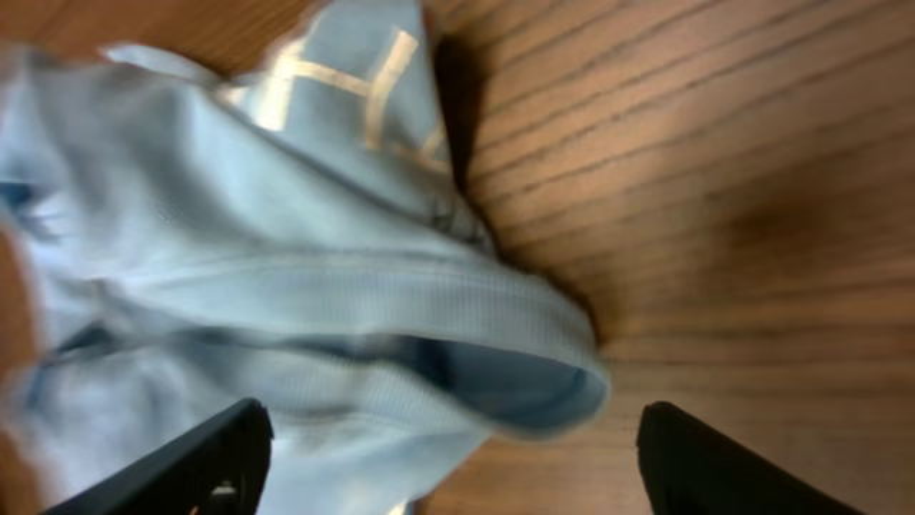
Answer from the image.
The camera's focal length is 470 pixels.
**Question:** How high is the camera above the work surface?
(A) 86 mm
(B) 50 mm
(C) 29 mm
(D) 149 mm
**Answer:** D

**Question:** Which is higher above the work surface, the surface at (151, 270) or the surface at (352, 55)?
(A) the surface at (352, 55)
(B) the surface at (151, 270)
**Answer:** B

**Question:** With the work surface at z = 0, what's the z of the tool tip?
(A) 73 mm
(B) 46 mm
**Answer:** A

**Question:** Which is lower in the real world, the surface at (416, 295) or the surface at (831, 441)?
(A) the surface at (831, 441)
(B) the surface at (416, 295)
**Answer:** A

